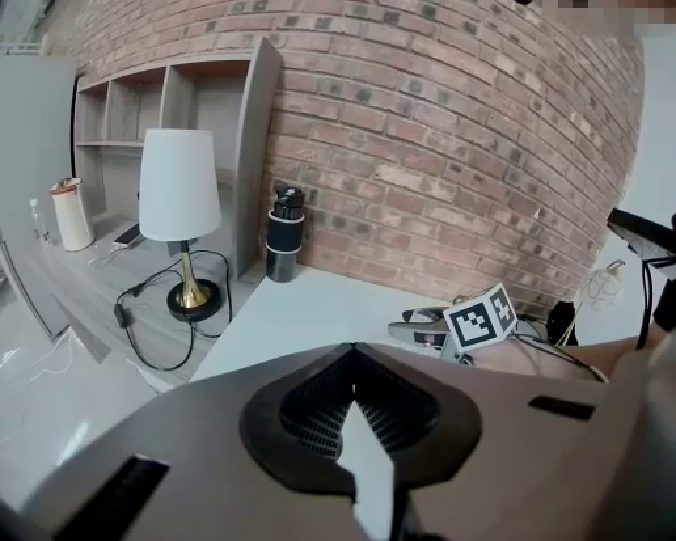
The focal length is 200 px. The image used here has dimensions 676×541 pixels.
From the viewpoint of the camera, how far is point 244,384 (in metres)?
0.07

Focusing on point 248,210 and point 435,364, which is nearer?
point 435,364

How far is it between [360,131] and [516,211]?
0.53 m

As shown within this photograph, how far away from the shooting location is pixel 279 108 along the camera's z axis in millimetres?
408

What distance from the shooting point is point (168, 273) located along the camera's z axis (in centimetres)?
47.6

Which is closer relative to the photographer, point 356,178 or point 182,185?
point 182,185

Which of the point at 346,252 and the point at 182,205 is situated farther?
the point at 346,252

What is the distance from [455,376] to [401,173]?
0.51 metres

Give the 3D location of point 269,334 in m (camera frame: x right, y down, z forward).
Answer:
(-0.146, 0.138, 0.409)

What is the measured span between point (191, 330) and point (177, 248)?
0.34 m

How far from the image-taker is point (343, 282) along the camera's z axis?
0.62m

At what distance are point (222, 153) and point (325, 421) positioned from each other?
2.112 feet

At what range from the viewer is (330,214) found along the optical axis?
549 millimetres

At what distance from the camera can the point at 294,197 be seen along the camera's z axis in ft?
1.42

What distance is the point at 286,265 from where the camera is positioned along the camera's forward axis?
52.0cm

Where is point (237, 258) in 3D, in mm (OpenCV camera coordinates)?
(-272, -28, 510)

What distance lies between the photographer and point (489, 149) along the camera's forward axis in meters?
0.39

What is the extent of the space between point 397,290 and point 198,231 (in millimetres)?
580

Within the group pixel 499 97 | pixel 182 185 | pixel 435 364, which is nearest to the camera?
pixel 435 364

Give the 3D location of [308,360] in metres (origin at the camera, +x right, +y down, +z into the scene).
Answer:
(-0.015, 0.045, 0.094)

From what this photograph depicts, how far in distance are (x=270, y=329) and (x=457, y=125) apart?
671 mm

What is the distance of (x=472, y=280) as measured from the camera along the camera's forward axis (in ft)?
1.98

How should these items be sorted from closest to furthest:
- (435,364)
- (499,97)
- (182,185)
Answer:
(435,364) → (182,185) → (499,97)
